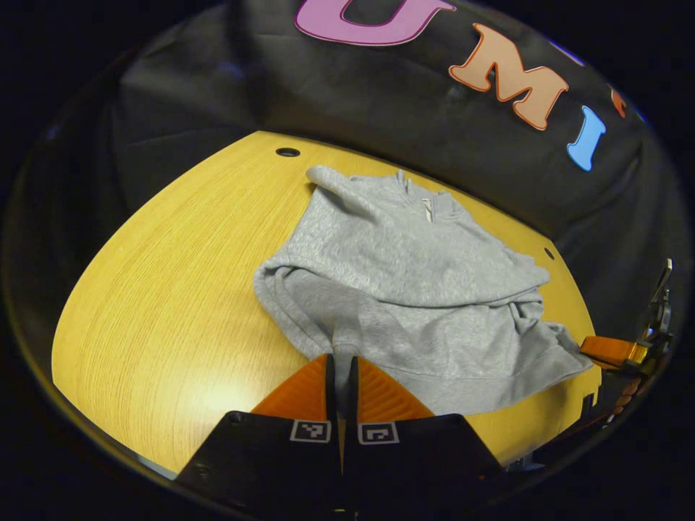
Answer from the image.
Farther one, point (247, 112) or point (352, 223)?
Point (247, 112)

What is the distance between the camera and point (481, 328)?
0.231 meters

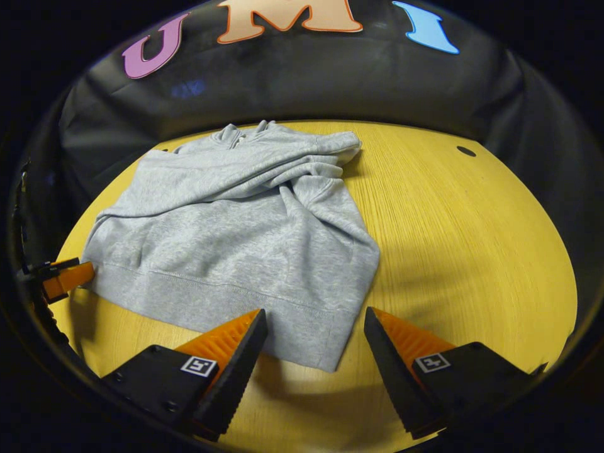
Farther one, point (148, 182) or point (375, 231)?
Point (148, 182)

What is the distance between the camera and point (237, 372)?
0.071 meters

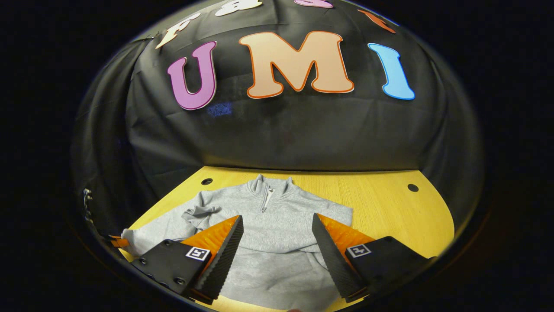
Farther one, point (297, 178) or point (255, 86)?
Point (297, 178)

What is the distance between the camera and point (315, 117)?
0.435 meters

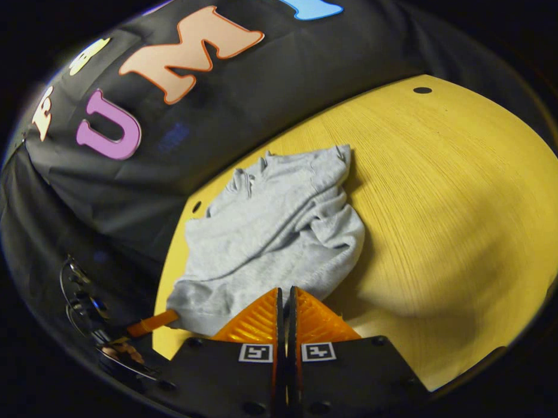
Farther one, point (406, 244) or point (388, 311)?
Point (406, 244)

What is the distance between the camera and point (406, 149)?
0.257 meters

